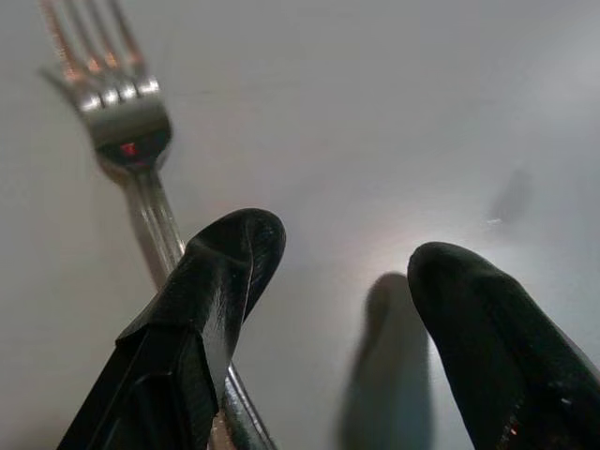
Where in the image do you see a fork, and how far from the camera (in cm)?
[127,122], 11.4 cm

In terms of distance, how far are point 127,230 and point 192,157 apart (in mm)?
29

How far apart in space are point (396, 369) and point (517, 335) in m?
0.04

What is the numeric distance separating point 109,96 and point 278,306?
8.2 centimetres

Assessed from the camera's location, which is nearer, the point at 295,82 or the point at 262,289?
the point at 262,289

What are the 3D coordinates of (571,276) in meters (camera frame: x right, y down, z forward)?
(0.083, 0.016, 0.119)

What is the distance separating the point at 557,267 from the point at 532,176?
3.2 cm

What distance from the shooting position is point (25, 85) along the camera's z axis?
0.393 feet

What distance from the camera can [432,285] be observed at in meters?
0.09

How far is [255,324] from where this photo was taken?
98 millimetres

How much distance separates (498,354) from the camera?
0.214 feet

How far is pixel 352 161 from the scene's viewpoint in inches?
4.97

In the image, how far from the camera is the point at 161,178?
11.2 centimetres

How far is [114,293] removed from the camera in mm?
97

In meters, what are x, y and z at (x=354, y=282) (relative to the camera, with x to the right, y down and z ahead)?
(0.014, 0.017, 0.110)

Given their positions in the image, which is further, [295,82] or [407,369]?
[295,82]

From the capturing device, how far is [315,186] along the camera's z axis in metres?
0.12
